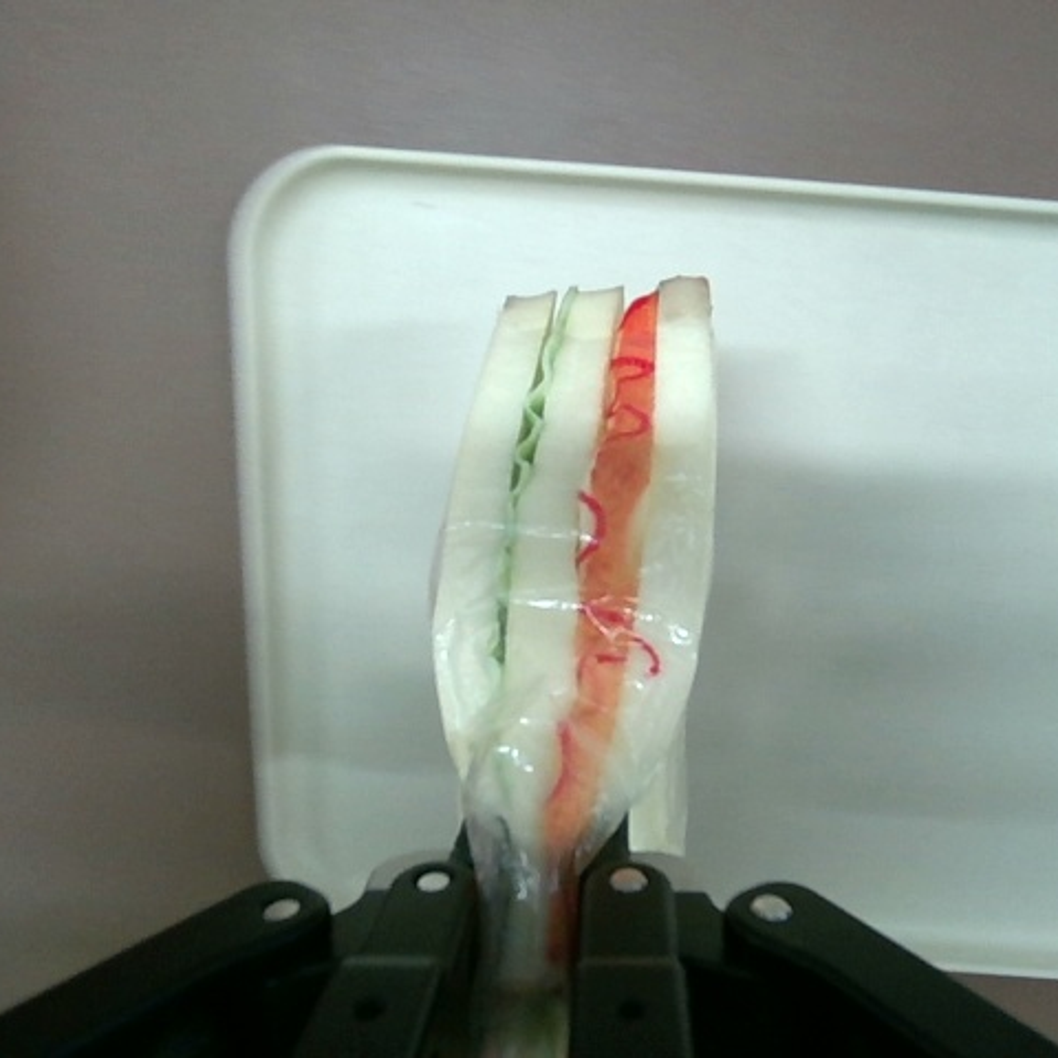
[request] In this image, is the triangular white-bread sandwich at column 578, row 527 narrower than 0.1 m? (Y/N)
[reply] Y
